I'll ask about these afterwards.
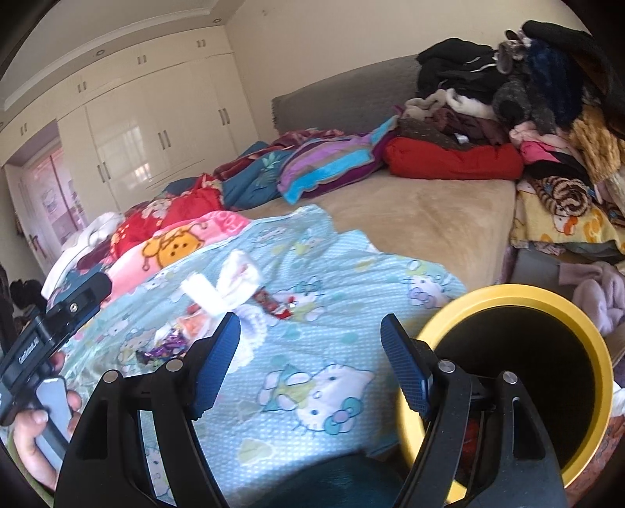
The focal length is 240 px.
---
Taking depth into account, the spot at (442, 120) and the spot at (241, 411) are 37.5 inches apart.
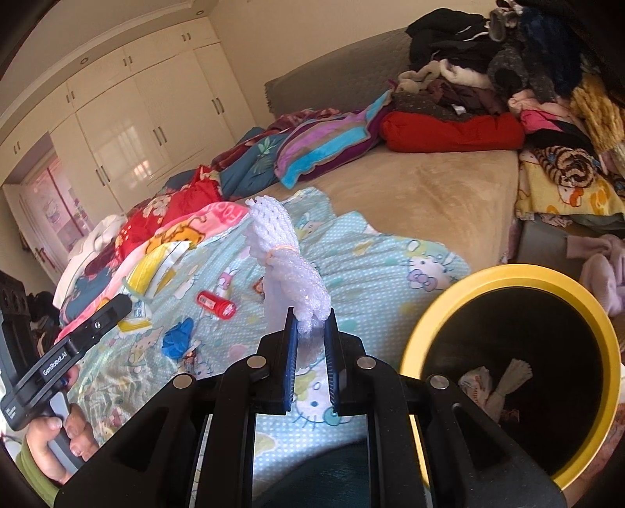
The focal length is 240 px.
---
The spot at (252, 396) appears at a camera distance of 2.5 inches.
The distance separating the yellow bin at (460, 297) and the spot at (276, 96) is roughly 92.1 inches.
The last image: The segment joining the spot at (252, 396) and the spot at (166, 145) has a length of 116.1 inches.
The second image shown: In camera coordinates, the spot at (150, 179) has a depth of 85.0 inches.
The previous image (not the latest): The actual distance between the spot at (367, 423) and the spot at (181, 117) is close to 121.0 inches.
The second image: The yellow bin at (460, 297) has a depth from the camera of 8.8 inches.
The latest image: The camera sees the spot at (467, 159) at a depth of 21.0 inches.
